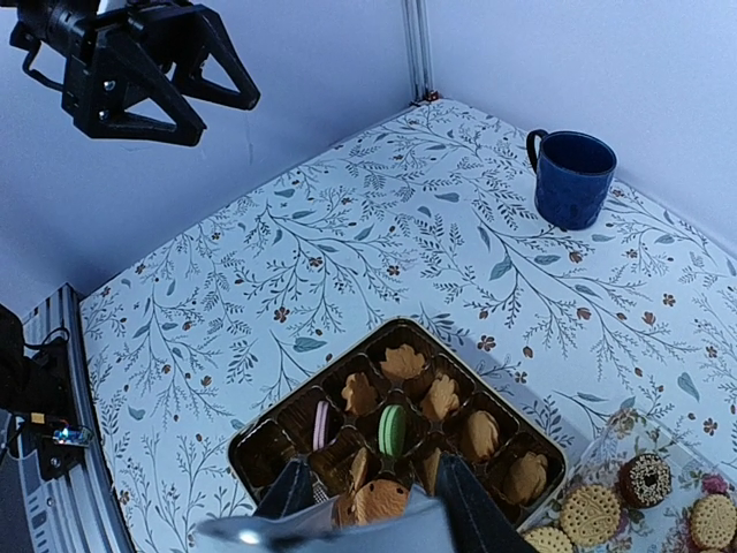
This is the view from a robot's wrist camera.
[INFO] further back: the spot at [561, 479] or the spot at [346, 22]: the spot at [346, 22]
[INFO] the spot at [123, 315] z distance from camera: 44 cm
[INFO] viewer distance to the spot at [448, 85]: 66 cm
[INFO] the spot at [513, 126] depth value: 57 cm
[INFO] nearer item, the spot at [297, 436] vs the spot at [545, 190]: the spot at [297, 436]
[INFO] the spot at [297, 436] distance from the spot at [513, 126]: 55 cm
